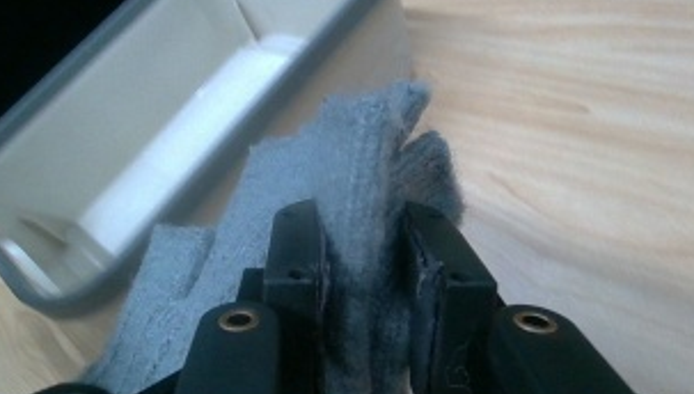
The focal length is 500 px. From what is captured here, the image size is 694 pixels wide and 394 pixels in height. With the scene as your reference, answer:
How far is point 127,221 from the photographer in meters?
0.35

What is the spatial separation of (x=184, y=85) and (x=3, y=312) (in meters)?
0.22

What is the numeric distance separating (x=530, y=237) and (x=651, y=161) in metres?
0.07

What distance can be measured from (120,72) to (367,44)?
19.4cm

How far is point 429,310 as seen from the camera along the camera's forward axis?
0.08 meters

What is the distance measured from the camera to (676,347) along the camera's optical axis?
195mm

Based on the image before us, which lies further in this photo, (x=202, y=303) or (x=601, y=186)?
(x=601, y=186)

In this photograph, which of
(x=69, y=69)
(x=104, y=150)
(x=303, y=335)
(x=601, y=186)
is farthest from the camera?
(x=104, y=150)

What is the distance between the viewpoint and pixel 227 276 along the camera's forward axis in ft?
0.38

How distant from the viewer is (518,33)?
0.33 m

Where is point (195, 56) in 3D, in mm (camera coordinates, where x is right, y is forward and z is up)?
(-122, 398, 113)

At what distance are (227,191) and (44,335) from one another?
18.6cm

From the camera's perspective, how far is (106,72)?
348 mm

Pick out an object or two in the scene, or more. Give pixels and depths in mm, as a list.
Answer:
- grey bin [168, 95]: 389 mm

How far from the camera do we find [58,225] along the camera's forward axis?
1.127 ft

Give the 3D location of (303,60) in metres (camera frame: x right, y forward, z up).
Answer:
(-0.021, 0.237, 0.064)

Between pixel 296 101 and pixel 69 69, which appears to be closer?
pixel 296 101

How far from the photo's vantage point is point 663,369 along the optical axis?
19.1 cm
